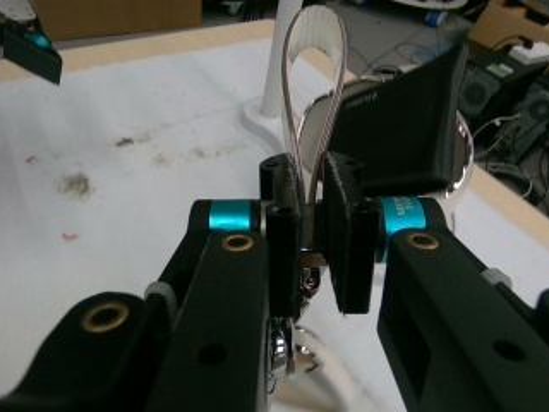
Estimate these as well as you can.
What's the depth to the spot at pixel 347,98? about 0.313 m
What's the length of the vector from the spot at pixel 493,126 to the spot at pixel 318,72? about 1.243 m
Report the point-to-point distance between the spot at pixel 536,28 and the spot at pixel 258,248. about 2.501 m
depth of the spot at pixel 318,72 about 0.511 m
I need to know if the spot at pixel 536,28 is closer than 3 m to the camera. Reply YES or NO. YES
